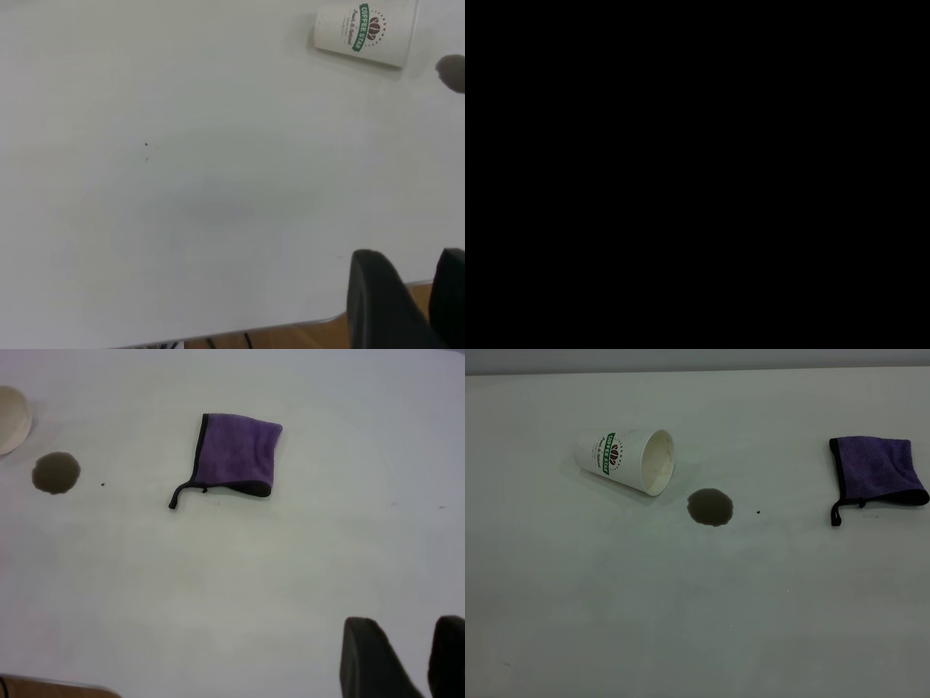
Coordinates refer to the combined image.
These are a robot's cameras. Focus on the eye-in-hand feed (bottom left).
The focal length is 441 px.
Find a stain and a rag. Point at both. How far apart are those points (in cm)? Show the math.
Stain: at (56, 472), depth ≈ 57.3 cm
Rag: at (237, 457), depth ≈ 57.7 cm
Difference across the image ≈ 23.4 cm
Depth difference = 57.7 - 57.3 = 0.4 cm
Straight-line distance = √(difference across the image² + depth difference²) = √(23.4² + 0.4²) = 23.4 cm
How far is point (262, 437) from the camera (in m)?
0.59
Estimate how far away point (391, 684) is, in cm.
9.0
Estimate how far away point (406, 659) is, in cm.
47.0
